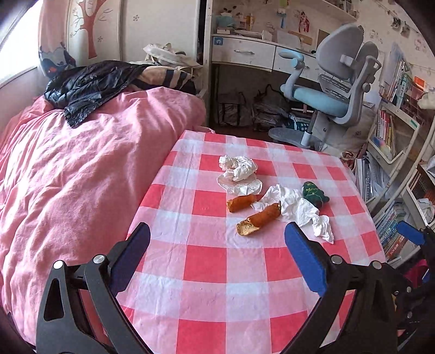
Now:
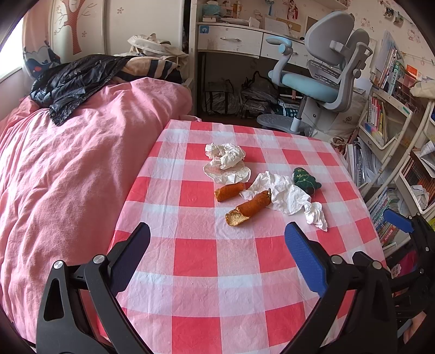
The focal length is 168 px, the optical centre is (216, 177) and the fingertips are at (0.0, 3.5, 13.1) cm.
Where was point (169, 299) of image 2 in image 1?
[177, 302]
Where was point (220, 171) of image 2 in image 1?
[232, 182]
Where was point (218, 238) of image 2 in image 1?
[229, 246]
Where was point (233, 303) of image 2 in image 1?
[239, 309]
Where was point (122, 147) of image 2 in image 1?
[137, 154]
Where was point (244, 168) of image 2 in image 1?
[256, 180]
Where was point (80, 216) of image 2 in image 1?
[93, 217]
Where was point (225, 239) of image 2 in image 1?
[235, 247]
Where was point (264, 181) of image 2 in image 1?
[275, 194]
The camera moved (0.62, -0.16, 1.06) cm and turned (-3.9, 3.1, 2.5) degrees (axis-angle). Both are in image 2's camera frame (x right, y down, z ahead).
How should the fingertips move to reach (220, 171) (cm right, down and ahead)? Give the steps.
Match in image 1: (232, 182)
Lens distortion: small
Without the rotation = (232, 182) rotated by (3.9, -3.1, -2.5) degrees = (223, 170)
Parallax in x = 223 - 220 = 3 px, too small to triangulate
Depth by eye ≈ 29.8 cm
Right of the camera = (x - centre x) * depth / focal length = (220 - 216) * 29.8 / 168 = 0.7 cm
Down from the camera = (y - centre y) * depth / focal length = (171 - 177) * 29.8 / 168 = -1.1 cm
From the fingertips = (right, down, depth) - fingertips = (0.7, -1.1, 29.8) - (0.0, 3.5, 13.1) = (0.7, -4.6, 16.7) cm
Would closing now pinch that exact spot? no
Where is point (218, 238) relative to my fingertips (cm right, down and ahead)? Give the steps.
Match in image 1: (229, 246)
Lens distortion: small
Without the rotation = (229, 246) rotated by (3.9, -3.1, -2.5) degrees = (222, 232)
Parallax in y = 232 - 238 = -6 px, too small to triangulate
Depth by eye ≈ 22.1 cm
Right of the camera ≈ 0.4 cm
Down from the camera ≈ 8.4 cm
From the fingertips = (right, down, depth) - fingertips = (0.4, 8.4, 22.1) - (0.0, 3.5, 13.1) = (0.4, 4.9, 9.0) cm
Would closing now pinch that exact spot? no
